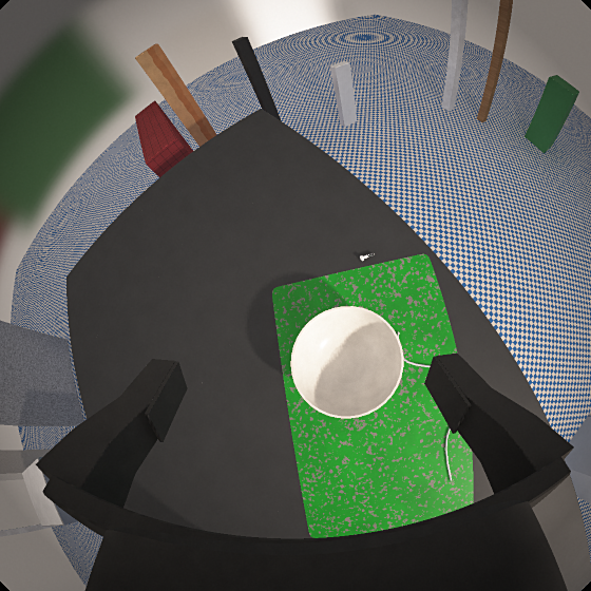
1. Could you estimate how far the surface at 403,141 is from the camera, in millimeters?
It's 1458 millimeters away.
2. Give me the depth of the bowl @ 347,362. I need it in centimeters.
38 centimeters.
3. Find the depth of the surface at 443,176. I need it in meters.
Roughly 1.31 meters from the viewpoint.
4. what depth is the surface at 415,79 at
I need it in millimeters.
1682 millimeters or so.
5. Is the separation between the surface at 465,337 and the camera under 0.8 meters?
Yes.
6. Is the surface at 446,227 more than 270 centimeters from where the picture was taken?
No.
